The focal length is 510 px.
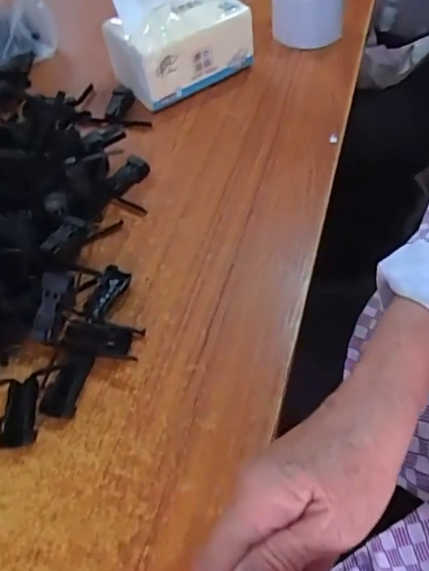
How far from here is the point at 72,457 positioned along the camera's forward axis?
34.1cm

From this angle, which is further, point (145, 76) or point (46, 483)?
point (145, 76)

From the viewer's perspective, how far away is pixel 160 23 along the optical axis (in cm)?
48.7

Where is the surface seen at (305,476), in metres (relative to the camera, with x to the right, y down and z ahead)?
(0.041, 0.085, 0.231)

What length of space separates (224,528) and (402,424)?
94 millimetres

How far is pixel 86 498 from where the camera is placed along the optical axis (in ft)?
1.070

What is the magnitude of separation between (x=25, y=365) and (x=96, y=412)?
6.9cm

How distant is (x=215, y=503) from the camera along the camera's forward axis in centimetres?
31.5

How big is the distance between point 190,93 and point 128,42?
0.080m

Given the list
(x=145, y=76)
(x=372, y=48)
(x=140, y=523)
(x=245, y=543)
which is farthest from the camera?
(x=372, y=48)

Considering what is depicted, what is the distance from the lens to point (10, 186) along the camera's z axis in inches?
15.91

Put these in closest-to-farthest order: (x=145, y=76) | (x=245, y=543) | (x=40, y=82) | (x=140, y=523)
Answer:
(x=245, y=543) < (x=140, y=523) < (x=145, y=76) < (x=40, y=82)

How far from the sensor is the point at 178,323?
391 mm

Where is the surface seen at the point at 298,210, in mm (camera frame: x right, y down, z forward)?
(75, -67, 446)

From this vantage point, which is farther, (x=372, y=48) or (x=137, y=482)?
(x=372, y=48)

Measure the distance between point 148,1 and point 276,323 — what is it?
1.148 ft

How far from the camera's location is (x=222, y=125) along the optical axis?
0.521 m

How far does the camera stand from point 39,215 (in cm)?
41.4

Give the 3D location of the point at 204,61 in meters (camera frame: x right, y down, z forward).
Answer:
(-0.010, -0.234, 0.523)

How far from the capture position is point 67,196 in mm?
425

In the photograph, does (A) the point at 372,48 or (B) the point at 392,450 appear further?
(A) the point at 372,48

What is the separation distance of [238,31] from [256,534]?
1.549 ft

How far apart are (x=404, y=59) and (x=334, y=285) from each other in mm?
374
